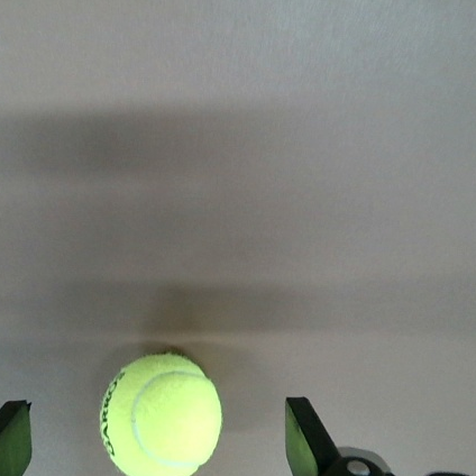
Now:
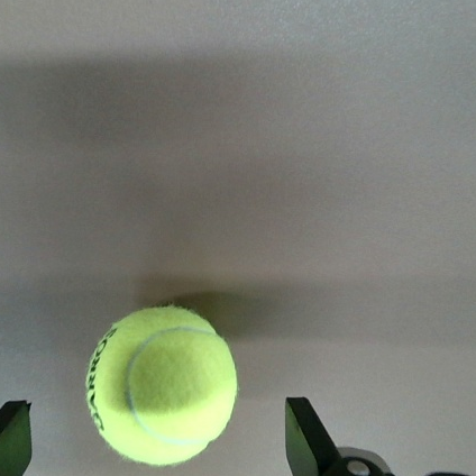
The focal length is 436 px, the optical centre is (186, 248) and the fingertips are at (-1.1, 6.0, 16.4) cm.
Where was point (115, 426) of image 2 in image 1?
[123, 451]
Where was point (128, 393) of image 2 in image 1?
[134, 425]
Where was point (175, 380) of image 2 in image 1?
[171, 414]
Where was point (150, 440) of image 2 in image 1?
[152, 463]
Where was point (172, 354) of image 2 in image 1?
[168, 393]
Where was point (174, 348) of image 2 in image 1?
[170, 388]
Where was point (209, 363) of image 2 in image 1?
[198, 400]
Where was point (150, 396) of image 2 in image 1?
[152, 427]
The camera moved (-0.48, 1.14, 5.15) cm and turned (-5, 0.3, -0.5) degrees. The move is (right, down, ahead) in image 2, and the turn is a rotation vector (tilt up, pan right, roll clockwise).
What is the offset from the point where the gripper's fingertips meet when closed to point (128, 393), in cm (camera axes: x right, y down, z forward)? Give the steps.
Match in image 1: (134, 425)
Lens distortion: small
Corrected for the turn = (134, 425) rotated by (5, -0.3, 0.5) degrees = (132, 382)
Shift in y = 382 − 393 = -11 px
Pixels from centre = 382 − 248 = 134 px
Depth = (focal length × move down − pixels from centre × move ahead) / shift = (436 × 1.14 − 134 × 5.15) / (-11) = (497.04 − 690.1) / (-11) = -193.06 / (-11) = 17.6 cm
Right of the camera = (x − centre x) × depth / focal length = (128 − 186) × 17.6 / 436 = -2.3 cm
Down from the camera = (y − centre y) × depth / focal length = (393 − 248) × 17.6 / 436 = 5.9 cm
Offset = (right, down, depth) − fingertips = (-2.3, 5.9, 17.6) − (-1.1, 6.0, 16.4) = (-1.2, -0.1, 1.2) cm
Between the fingers? maybe
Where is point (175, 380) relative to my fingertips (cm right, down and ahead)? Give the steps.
Match in image 1: (171, 414)
Lens distortion: small
Corrected for the turn = (171, 414) rotated by (5, -0.3, 0.5) degrees = (168, 372)
Shift in y = 372 − 380 = -8 px, too small to triangulate
Depth ≈ 16.8 cm
Right of the camera = (x − centre x) × depth / focal length = (175 − 186) × 16.8 / 436 = -0.4 cm
Down from the camera = (y − centre y) × depth / focal length = (380 − 248) × 16.8 / 436 = 5.1 cm
Offset = (right, down, depth) − fingertips = (-0.4, 5.1, 16.8) − (-1.1, 6.0, 16.4) = (0.7, -0.9, 0.4) cm
Between the fingers? maybe
